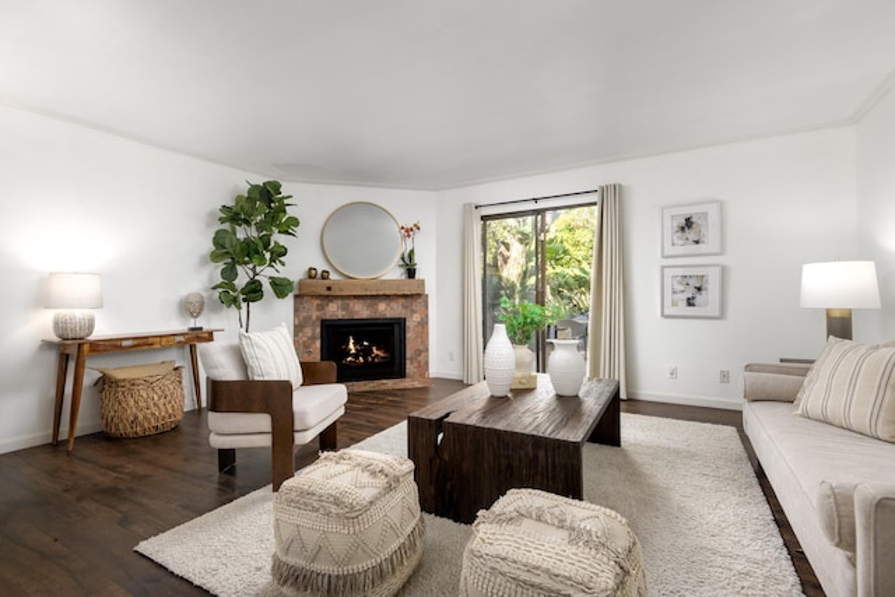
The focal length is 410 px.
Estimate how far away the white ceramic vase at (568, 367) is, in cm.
235.4
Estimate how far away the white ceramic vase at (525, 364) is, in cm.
255.1
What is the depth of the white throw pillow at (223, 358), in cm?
231.1
